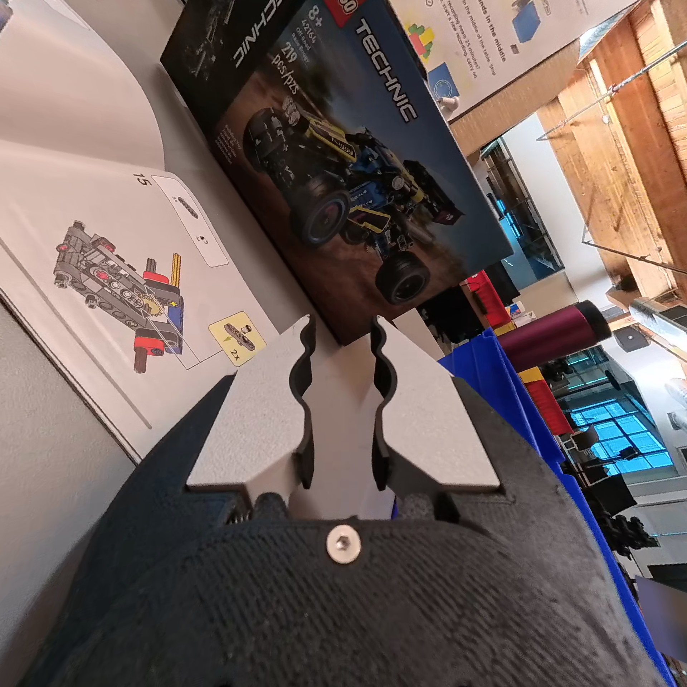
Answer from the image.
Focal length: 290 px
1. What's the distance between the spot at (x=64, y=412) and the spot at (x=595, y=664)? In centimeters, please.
13.3
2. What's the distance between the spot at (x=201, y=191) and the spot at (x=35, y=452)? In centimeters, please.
17.1
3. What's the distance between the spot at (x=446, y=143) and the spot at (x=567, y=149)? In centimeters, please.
689.6
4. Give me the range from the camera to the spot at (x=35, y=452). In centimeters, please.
8.2
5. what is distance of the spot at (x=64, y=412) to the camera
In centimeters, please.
9.0
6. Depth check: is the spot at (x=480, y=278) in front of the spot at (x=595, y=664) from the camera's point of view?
No.
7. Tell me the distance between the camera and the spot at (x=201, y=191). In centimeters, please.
19.1
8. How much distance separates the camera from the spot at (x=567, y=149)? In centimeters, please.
495.2
